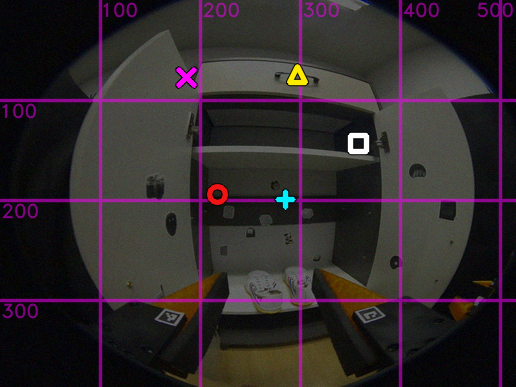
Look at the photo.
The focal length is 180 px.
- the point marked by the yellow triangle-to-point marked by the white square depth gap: 0.12 m
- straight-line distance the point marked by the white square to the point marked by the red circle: 0.54 m
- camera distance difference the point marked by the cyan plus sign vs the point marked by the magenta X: 0.41 m
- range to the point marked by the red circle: 0.62 m
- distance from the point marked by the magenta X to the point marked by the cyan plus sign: 0.55 m
